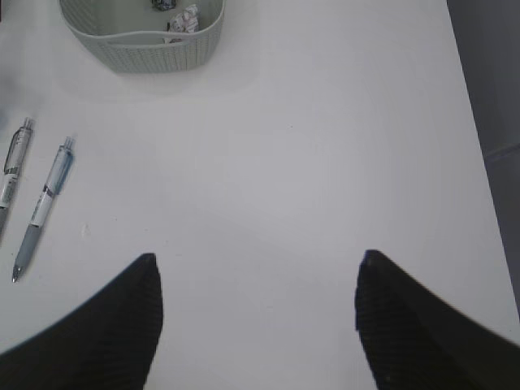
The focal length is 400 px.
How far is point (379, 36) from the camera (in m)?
0.496
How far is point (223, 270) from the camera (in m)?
0.414
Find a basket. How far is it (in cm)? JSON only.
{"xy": [141, 50], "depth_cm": 38.3}
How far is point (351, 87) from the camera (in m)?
0.477
